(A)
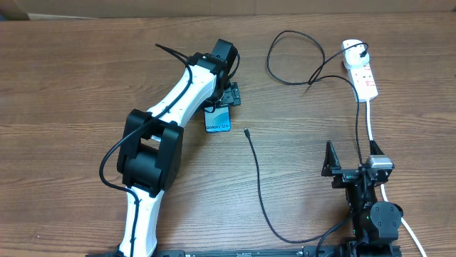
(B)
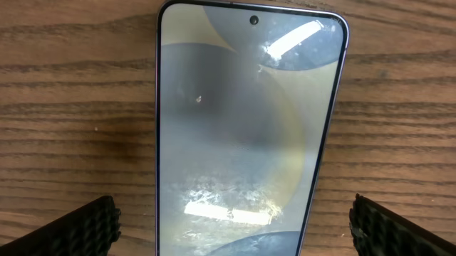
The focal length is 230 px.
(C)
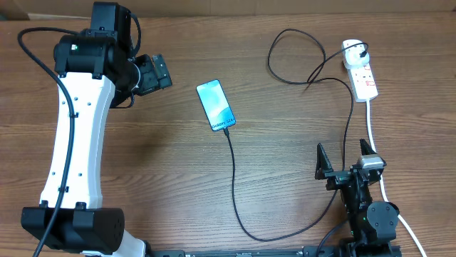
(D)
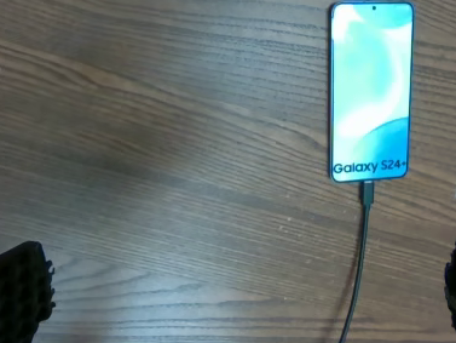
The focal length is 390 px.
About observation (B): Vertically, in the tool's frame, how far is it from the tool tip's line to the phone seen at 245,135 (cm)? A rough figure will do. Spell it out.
up two centimetres
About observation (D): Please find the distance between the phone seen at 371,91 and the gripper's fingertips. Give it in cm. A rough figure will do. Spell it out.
twenty-eight centimetres
